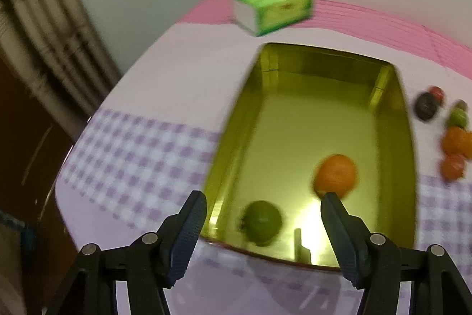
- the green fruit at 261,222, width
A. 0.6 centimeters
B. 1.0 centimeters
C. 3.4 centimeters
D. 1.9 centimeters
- C. 3.4 centimeters
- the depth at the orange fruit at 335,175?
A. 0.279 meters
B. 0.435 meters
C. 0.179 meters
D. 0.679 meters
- C. 0.179 meters
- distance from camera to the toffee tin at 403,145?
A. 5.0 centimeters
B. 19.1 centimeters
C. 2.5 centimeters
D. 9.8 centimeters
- B. 19.1 centimeters
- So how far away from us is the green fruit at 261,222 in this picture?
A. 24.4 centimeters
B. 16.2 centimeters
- B. 16.2 centimeters
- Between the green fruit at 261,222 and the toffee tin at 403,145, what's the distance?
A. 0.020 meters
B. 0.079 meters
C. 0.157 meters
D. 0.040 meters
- C. 0.157 meters
